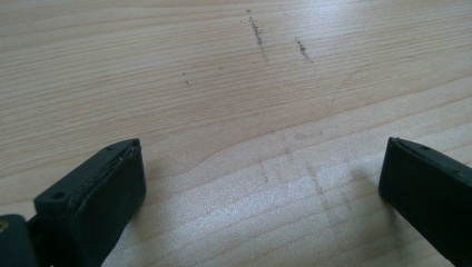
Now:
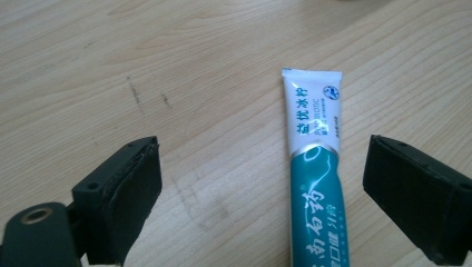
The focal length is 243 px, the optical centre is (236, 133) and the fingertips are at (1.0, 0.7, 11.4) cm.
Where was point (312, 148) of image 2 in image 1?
out of view
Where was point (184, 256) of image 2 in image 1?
out of view
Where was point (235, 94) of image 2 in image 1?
[414, 66]
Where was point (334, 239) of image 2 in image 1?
out of view
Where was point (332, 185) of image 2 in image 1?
out of view
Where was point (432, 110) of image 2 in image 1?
out of view
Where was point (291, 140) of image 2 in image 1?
out of view
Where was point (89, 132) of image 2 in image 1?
[180, 65]
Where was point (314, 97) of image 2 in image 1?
out of view
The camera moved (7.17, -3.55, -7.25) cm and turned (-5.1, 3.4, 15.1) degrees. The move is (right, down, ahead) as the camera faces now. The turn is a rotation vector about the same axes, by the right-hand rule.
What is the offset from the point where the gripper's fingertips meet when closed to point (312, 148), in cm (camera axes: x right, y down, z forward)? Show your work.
In image 1: out of view, so can't triangulate
Estimated depth: about 15.8 cm
Right of the camera = (x - centre x) * depth / focal length = (312 - 236) * 15.8 / 243 = 4.9 cm
Down from the camera = (y - centre y) * depth / focal length = (148 - 133) * 15.8 / 243 = 1.0 cm
From the fingertips = (right, down, depth) - fingertips = (4.9, 1.0, 15.8) - (1.0, 0.7, 11.4) = (3.9, 0.3, 4.4) cm
Between the fingers? no
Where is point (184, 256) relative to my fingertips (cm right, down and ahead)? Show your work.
In image 1: out of view, so can't triangulate
Estimated depth: about 15.6 cm
Right of the camera = (x - centre x) * depth / focal length = (184 - 236) * 15.6 / 243 = -3.3 cm
Down from the camera = (y - centre y) * depth / focal length = (256 - 133) * 15.6 / 243 = 7.9 cm
From the fingertips = (right, down, depth) - fingertips = (-3.3, 7.9, 15.6) - (1.0, 0.7, 11.4) = (-4.3, 7.2, 4.2) cm
Between the fingers? no
